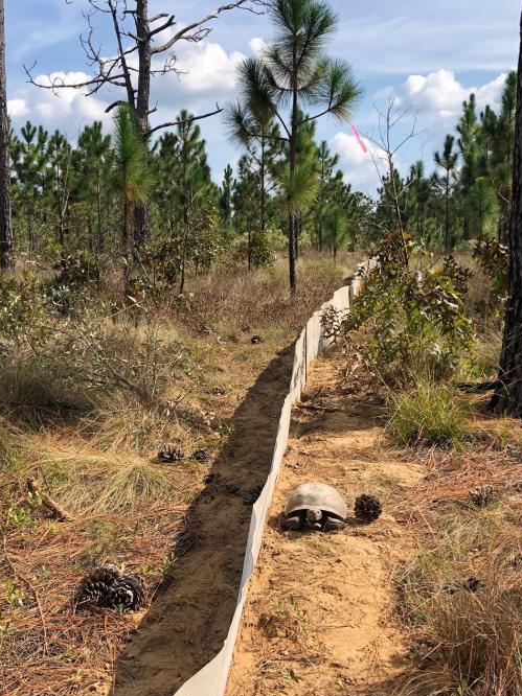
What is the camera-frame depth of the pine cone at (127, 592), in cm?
335.4
